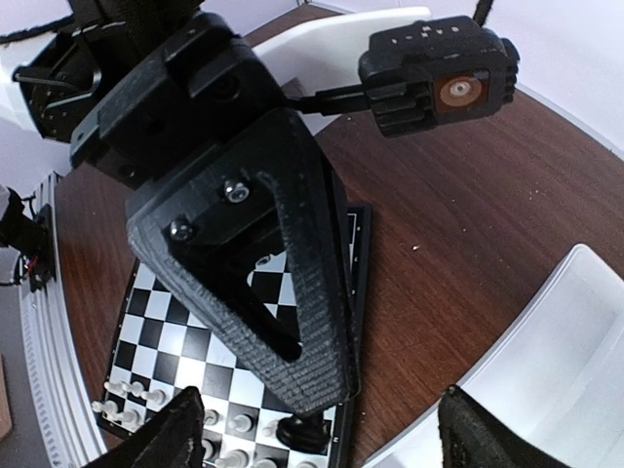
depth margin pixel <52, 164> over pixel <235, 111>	19.5 inches
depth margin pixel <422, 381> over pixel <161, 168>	6.2 inches
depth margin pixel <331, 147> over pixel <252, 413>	5.7 inches
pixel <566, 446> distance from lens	7.1 inches
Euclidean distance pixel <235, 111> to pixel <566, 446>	13.0 inches
